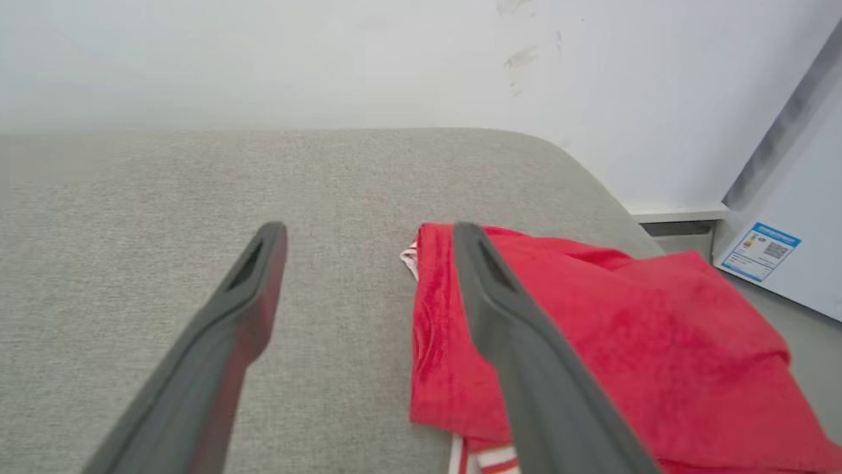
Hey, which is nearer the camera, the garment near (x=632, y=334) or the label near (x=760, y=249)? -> Going with the garment.
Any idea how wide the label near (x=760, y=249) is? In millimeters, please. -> I'd estimate 104 millimeters.
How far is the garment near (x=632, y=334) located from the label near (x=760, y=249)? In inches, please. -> ~31.2 inches
